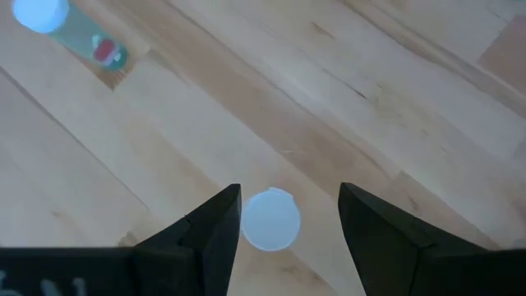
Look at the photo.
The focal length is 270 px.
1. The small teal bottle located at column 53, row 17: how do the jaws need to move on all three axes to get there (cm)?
12.3 left, then 7.2 up, then 5.9 forward
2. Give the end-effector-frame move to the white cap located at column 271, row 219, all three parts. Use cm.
0.8 left, then 1.5 down, then 0.4 forward
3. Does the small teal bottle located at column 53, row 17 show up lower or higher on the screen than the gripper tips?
higher
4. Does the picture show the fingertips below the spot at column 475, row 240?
no
